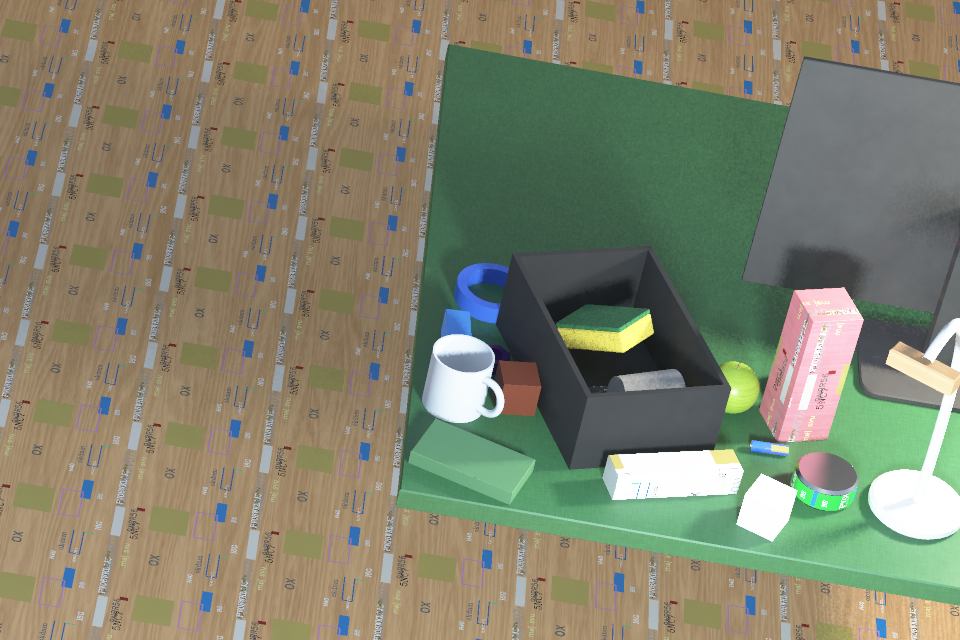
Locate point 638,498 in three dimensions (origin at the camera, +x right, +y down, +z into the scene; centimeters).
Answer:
(20.2, 22.8, 498.2)

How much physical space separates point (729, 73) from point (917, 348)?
1.958 metres

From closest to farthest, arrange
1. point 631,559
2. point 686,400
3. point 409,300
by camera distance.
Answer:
point 686,400 < point 631,559 < point 409,300

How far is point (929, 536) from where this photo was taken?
5016mm

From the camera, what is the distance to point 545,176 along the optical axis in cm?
551.4

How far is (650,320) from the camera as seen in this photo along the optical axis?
5.124 m

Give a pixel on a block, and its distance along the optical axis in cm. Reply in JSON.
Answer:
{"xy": [766, 507], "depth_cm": 494.3}

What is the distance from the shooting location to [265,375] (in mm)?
6266

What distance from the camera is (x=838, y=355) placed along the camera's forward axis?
505.8 centimetres

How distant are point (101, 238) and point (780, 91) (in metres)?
1.421

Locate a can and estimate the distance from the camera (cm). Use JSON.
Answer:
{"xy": [824, 481], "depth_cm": 502.5}

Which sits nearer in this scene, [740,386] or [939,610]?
[740,386]

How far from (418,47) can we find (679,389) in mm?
2231

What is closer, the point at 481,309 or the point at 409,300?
the point at 481,309

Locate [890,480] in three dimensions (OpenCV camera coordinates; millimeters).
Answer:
(535, 209, 5079)

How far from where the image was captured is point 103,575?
19.091 feet

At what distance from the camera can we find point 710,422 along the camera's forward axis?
5.031 metres

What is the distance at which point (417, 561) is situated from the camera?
5.975 m

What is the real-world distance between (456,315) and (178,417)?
1.099 meters
